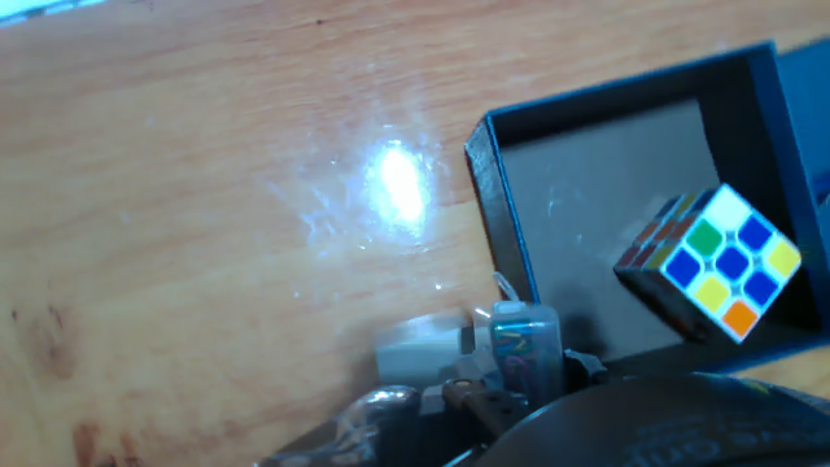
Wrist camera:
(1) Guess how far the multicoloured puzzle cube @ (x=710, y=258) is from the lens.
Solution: approx. 0.290m
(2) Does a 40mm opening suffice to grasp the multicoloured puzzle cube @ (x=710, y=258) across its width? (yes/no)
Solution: no
